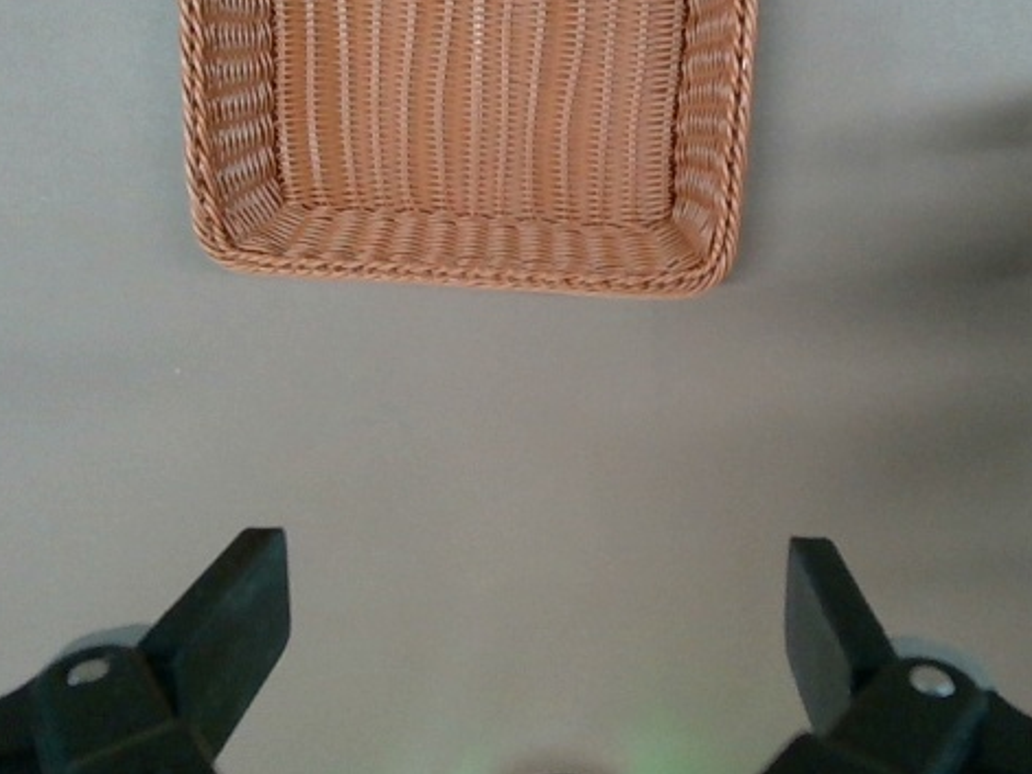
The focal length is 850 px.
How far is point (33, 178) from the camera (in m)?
0.59
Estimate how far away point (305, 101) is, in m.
0.58
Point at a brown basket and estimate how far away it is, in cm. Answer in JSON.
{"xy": [461, 77], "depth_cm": 57.2}
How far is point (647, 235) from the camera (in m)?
0.59
